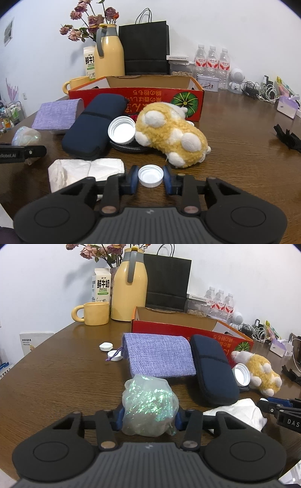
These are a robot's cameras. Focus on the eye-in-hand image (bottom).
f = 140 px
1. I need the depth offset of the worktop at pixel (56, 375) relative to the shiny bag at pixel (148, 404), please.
Just about 0.087 meters.
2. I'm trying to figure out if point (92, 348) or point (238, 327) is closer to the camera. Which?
Point (92, 348) is closer to the camera.
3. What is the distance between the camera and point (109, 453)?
Approximately 0.052 meters.
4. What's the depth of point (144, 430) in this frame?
Estimated at 0.115 meters.
